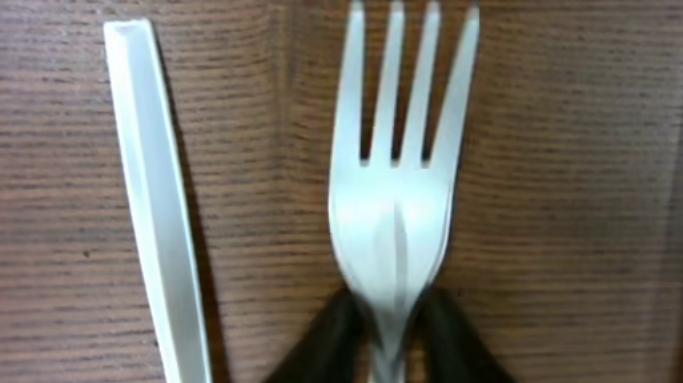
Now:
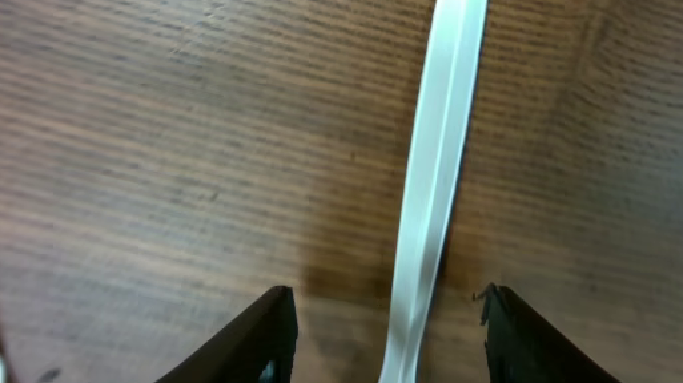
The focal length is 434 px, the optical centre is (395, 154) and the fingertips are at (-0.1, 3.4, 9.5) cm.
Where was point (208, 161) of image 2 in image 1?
out of view
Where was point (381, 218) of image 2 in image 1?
[140, 310]
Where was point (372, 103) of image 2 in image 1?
[87, 197]
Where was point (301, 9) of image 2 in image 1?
out of view
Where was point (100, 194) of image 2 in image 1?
out of view
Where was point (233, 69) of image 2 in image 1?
out of view
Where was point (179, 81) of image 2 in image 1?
out of view
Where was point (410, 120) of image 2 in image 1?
[128, 203]
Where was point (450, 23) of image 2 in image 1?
[126, 100]
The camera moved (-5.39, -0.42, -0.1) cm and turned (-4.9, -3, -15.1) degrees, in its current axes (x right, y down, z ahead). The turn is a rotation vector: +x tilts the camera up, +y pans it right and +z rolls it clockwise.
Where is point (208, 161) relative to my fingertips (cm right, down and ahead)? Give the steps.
In image 1: out of view, so can't triangulate
Estimated depth ≈ 9.7 cm
Right of the camera = (x − centre x) × depth ÷ focal length = (208 − 395) × 9.7 ÷ 434 = -4.2 cm
Down from the camera = (y − centre y) × depth ÷ focal length = (161 − 154) × 9.7 ÷ 434 = 0.2 cm
Offset = (right, down, depth) − fingertips = (-4.2, 0.2, 9.7) − (-0.1, 3.4, 9.5) = (-4.1, -3.2, 0.2) cm
Between the fingers? no
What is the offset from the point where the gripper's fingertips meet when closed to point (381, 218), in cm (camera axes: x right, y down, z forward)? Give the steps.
In image 1: (140, 310)
Lens distortion: small
Corrected for the turn = (140, 310) rotated by (4.9, 3, 15.1) degrees = (149, 201)
Shift in x = 149 − 381 = -232 px
Pixels from centre = 149 − 395 = -246 px
Depth = (focal length × move right − pixels from centre × move ahead) ÷ shift = (434 × (-5.39) − (-246) × (-0.1)) ÷ (-232) = (-2339.26 − 24.6) ÷ (-232) = -2363.86 ÷ (-232) = 10.2 cm
Right of the camera = (x − centre x) × depth ÷ focal length = (381 − 395) × 10.2 ÷ 434 = -0.3 cm
Down from the camera = (y − centre y) × depth ÷ focal length = (218 − 154) × 10.2 ÷ 434 = 1.5 cm
Offset = (right, down, depth) − fingertips = (-0.3, 1.5, 10.2) − (-0.1, 3.4, 9.5) = (-0.2, -1.9, 0.7) cm
Between the fingers? maybe
